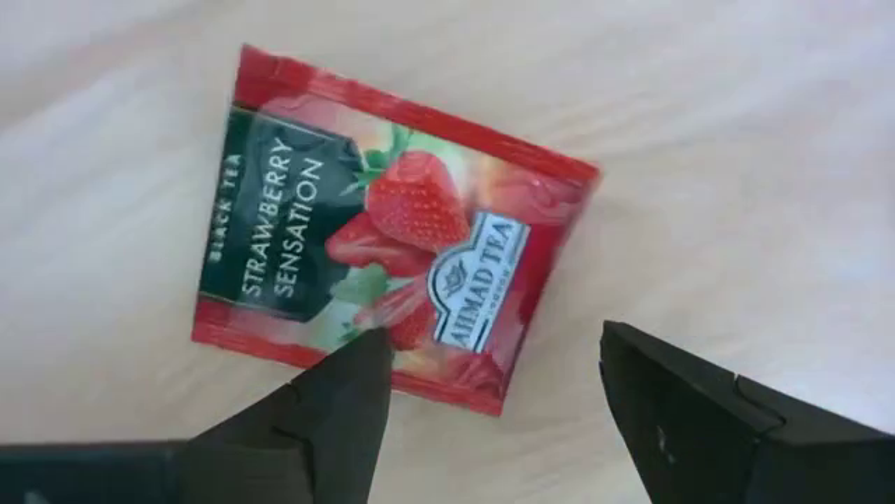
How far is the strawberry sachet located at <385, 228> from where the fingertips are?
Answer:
Approximately 3.7 centimeters.
